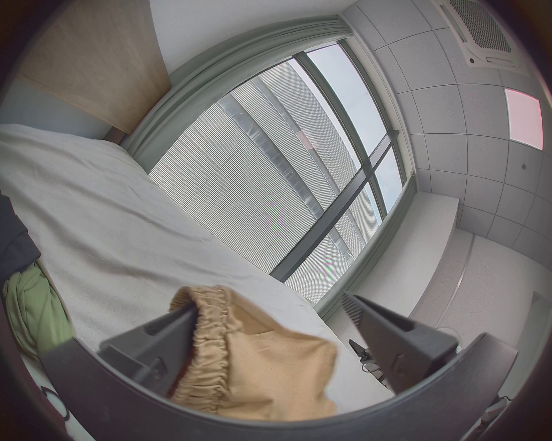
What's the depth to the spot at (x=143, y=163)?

67.3 centimeters

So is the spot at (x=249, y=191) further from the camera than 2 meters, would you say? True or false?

false

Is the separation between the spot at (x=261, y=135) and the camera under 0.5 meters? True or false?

false

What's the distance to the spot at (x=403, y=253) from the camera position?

168.2 centimeters

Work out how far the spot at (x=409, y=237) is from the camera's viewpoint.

173.5 centimeters

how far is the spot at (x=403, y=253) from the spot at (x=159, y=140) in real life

283.1 centimeters

